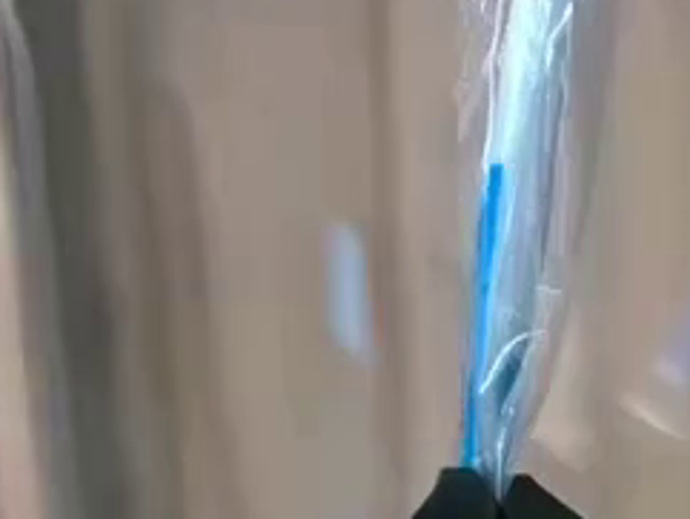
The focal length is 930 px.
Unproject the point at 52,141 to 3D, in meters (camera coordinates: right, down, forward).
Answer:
(-0.090, -0.036, 0.302)

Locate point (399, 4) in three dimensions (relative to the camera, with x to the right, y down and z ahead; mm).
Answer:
(18, -80, 304)

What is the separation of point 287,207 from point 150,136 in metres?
0.05

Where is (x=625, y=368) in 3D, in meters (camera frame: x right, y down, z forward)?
(0.094, 0.036, 0.302)

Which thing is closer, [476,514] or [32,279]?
[476,514]

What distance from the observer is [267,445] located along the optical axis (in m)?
0.31

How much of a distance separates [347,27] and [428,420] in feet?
0.42

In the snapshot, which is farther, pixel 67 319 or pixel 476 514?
pixel 67 319

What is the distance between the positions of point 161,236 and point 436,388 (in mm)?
103

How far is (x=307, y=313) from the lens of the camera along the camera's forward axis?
0.31 m

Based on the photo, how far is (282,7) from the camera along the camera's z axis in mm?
307

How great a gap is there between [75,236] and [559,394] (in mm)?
165

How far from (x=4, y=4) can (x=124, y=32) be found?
35mm

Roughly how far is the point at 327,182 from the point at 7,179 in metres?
0.10

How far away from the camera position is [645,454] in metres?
0.30

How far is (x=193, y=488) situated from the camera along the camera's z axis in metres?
0.31

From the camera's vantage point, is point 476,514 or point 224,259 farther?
point 224,259

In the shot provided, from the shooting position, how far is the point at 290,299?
1.012 feet

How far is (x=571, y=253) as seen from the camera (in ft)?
0.99

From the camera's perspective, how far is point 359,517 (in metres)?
0.31

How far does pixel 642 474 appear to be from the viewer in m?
0.30
